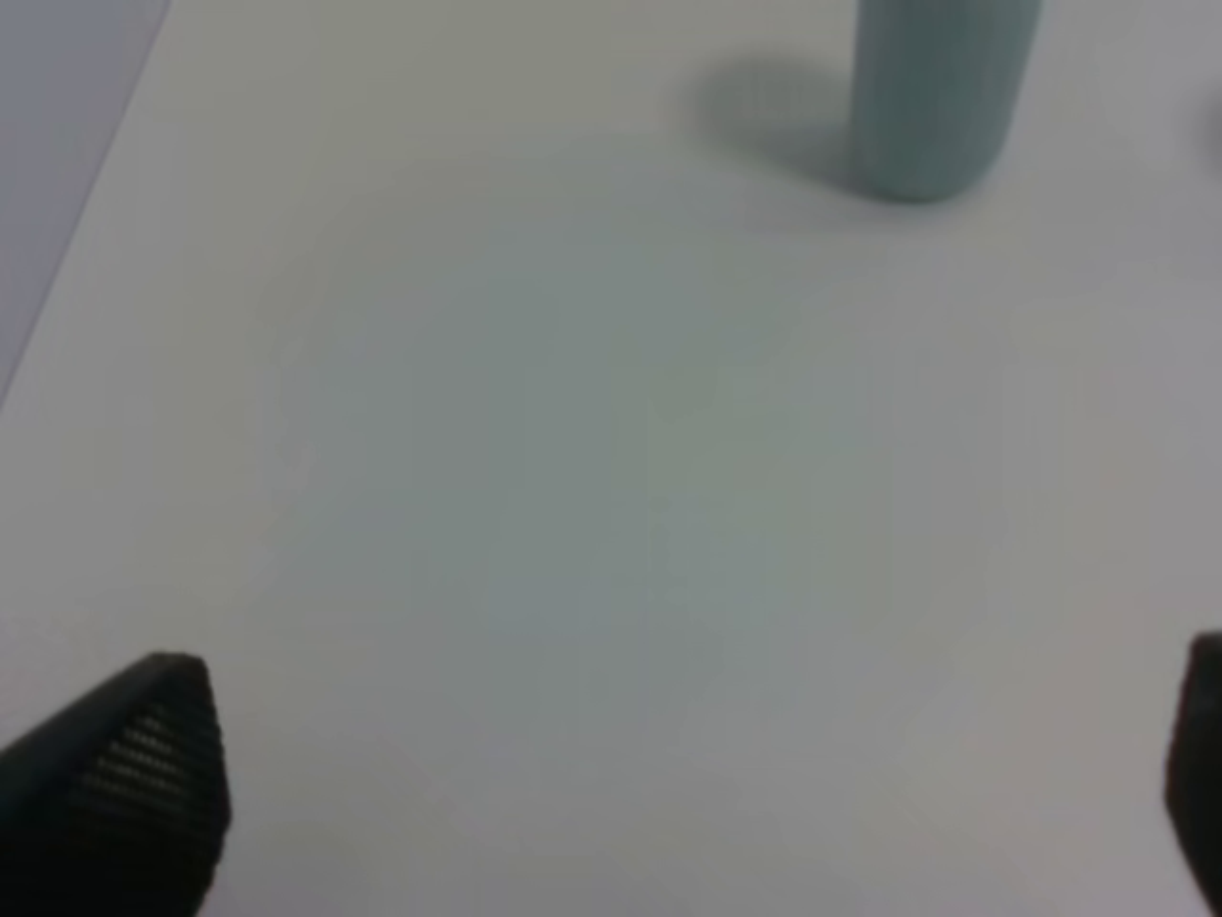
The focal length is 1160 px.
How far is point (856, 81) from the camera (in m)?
0.447
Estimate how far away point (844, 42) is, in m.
0.541
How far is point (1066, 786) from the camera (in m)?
0.316
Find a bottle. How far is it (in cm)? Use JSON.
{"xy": [940, 67], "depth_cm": 41.4}
